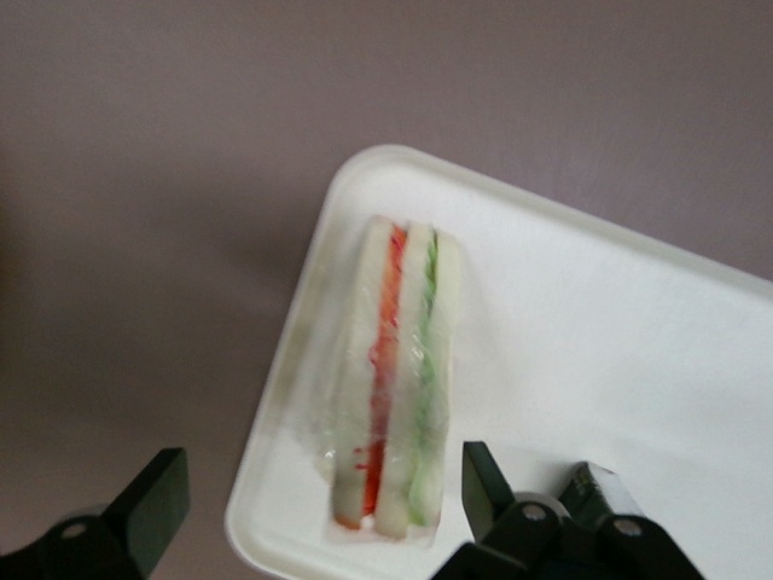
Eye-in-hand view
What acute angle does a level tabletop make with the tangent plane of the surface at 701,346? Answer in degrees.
1 deg.
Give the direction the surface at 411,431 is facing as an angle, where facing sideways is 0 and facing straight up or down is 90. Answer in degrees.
52 deg.
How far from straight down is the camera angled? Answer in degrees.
11 deg.
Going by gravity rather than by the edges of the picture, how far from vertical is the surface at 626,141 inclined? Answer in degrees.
90 deg.
